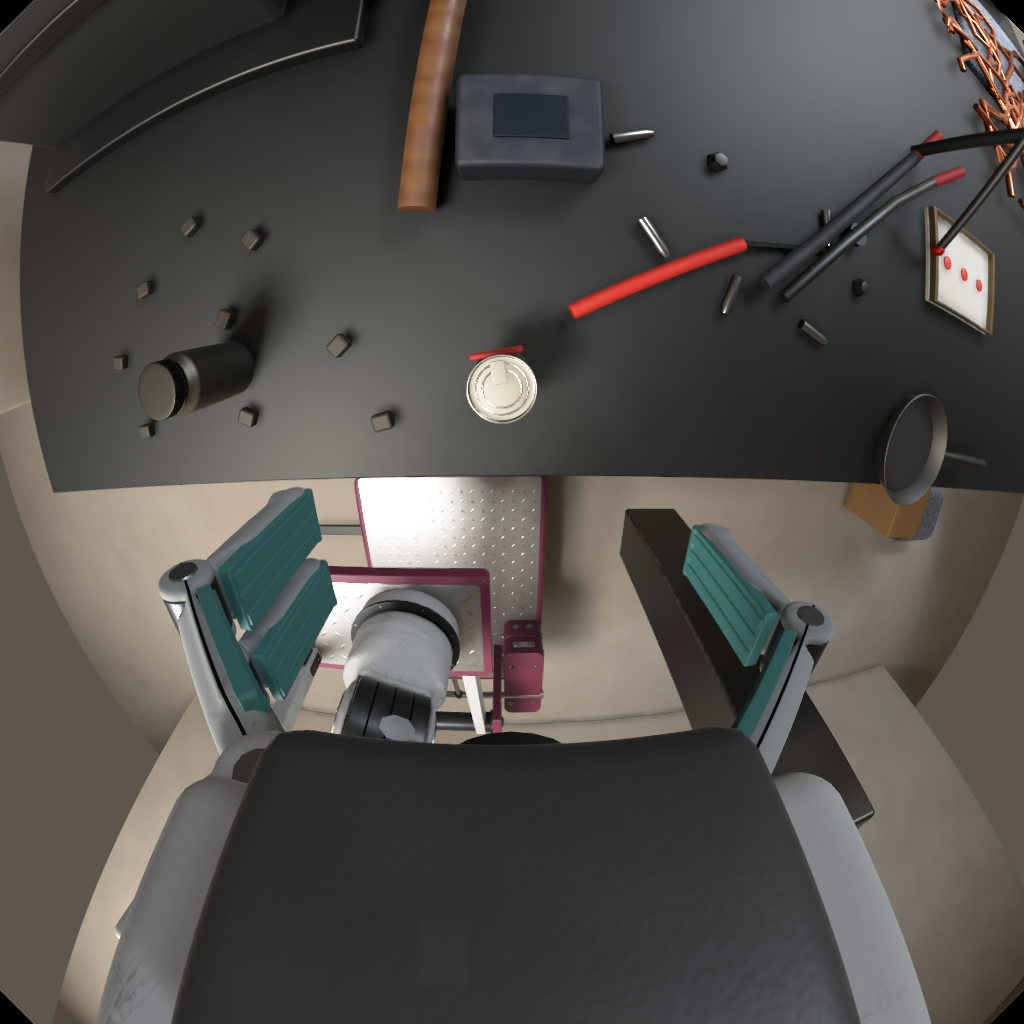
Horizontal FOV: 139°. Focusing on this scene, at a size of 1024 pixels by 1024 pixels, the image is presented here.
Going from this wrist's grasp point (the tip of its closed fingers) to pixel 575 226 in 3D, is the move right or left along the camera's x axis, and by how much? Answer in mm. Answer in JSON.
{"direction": "right", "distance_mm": 76}

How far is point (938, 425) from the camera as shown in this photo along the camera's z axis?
490 mm

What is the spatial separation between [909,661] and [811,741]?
318.0 centimetres

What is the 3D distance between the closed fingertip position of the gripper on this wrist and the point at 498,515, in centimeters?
102.4

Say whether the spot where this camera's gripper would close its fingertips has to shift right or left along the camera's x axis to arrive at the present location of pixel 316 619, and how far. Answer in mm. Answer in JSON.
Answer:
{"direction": "left", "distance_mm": 61}

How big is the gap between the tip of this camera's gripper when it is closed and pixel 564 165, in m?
0.429

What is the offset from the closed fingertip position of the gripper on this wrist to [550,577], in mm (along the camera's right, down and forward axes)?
(143, 228, 1403)

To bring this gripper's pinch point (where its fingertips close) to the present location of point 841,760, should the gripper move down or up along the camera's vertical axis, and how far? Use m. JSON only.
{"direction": "down", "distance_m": 0.285}

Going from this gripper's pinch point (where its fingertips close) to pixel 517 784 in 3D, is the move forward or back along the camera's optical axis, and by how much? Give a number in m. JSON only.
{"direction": "back", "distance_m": 0.114}

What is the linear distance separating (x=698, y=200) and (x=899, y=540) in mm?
1846

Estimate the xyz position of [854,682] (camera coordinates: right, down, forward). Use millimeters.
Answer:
(2151, 1071, 1886)

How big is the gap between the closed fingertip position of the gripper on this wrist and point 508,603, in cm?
118.6

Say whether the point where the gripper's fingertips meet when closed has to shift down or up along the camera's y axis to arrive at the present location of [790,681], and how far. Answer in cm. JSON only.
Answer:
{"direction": "down", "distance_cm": 2.2}

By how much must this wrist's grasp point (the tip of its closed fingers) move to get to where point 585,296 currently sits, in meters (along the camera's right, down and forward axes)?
(0.089, -0.267, 0.319)

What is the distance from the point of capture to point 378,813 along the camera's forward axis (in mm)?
17

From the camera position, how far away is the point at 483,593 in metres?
0.608

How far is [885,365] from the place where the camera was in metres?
0.469

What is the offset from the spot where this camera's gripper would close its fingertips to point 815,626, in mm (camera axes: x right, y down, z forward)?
(73, 15, -53)

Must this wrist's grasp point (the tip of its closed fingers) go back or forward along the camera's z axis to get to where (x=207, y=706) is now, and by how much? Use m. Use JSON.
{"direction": "back", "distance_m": 0.082}

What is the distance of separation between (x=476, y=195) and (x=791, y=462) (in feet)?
1.872
